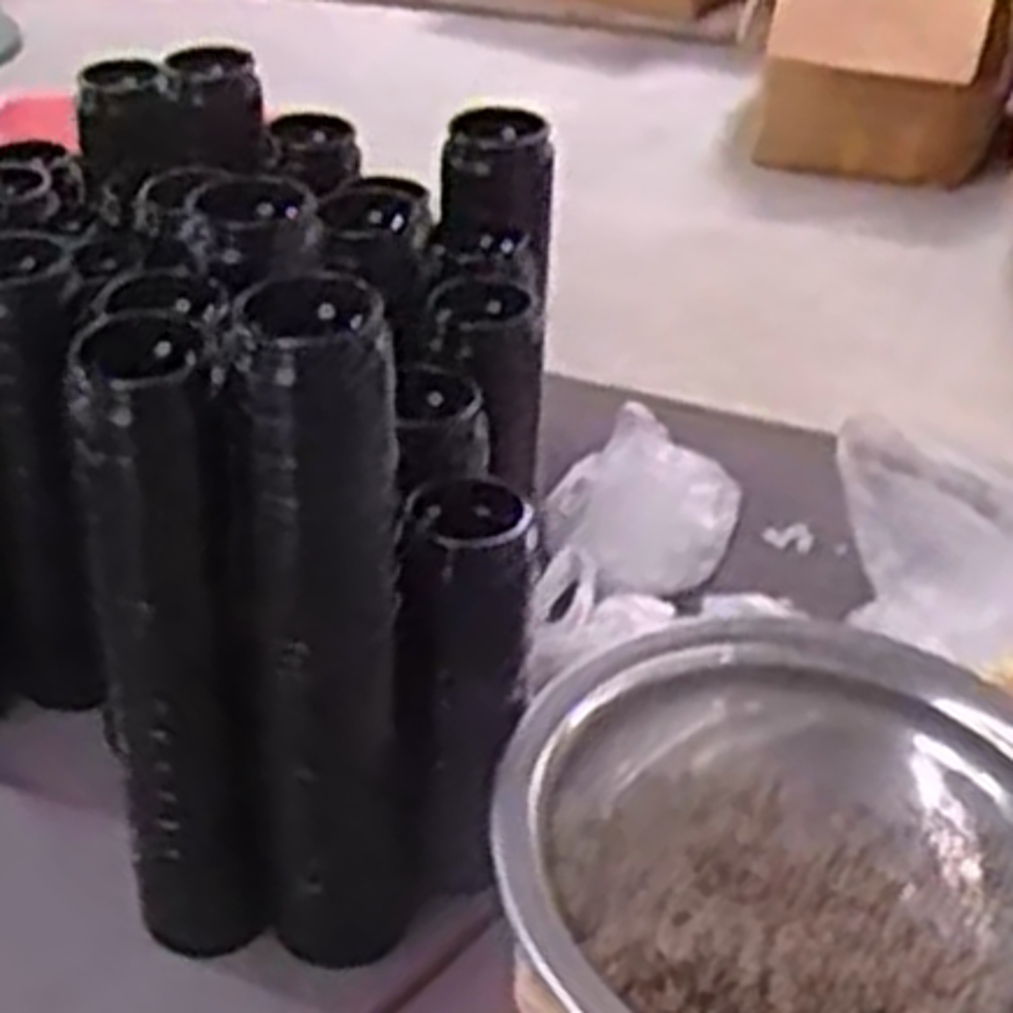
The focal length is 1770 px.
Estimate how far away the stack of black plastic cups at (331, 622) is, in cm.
81.7
